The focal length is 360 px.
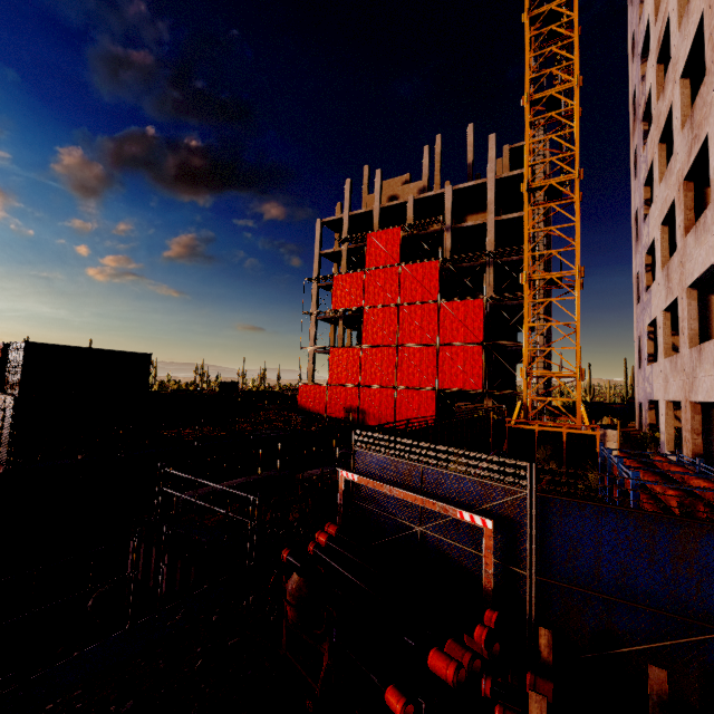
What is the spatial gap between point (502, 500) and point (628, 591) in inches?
66.8

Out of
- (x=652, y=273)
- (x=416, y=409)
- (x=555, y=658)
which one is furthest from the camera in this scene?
(x=416, y=409)

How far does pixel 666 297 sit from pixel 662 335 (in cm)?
184

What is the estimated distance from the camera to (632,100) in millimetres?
23828

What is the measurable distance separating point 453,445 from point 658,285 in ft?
40.4

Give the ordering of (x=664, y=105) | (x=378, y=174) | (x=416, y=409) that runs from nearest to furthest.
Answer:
(x=664, y=105)
(x=416, y=409)
(x=378, y=174)

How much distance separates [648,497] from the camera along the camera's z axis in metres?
8.81

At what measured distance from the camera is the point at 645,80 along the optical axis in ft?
64.0

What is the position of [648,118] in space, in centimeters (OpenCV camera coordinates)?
(1694, -1383, 2073)

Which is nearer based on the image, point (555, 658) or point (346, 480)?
point (555, 658)

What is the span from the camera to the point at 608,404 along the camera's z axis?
30453mm

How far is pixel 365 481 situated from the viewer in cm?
728

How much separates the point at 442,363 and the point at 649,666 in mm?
28537

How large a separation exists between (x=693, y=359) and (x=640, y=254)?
1216 cm

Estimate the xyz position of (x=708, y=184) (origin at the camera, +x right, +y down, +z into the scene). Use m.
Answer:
(12.82, -6.28, 13.01)

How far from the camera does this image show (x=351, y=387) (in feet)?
120

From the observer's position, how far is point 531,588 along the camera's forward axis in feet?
16.3

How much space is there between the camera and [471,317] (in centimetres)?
3092

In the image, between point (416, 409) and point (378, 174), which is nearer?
point (416, 409)

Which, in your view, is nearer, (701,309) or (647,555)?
(647,555)

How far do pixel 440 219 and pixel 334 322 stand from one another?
17.6m

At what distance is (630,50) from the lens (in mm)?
24172

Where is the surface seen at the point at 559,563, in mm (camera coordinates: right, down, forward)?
(2756, 2817, 4859)
